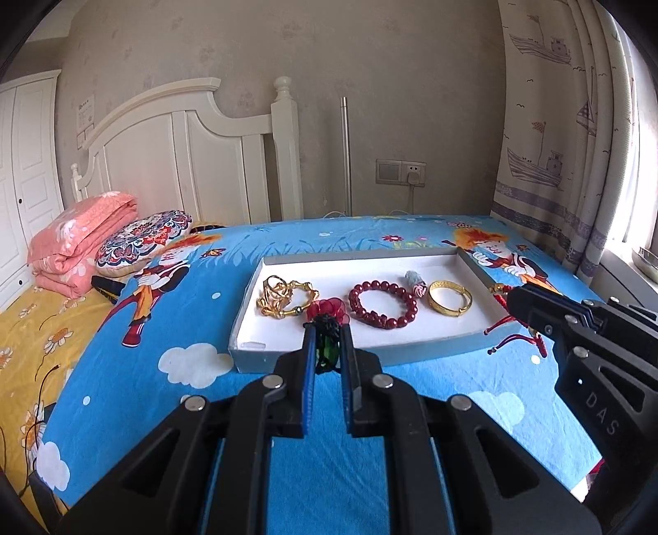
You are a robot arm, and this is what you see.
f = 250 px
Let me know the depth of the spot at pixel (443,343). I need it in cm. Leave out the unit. 20.4
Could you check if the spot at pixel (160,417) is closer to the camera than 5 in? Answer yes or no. No.
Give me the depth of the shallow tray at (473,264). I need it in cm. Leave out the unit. 31.2
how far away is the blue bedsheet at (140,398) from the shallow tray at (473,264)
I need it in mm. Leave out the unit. 432
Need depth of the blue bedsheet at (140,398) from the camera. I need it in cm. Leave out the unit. 17.6
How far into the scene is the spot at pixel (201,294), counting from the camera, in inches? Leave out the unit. 12.9
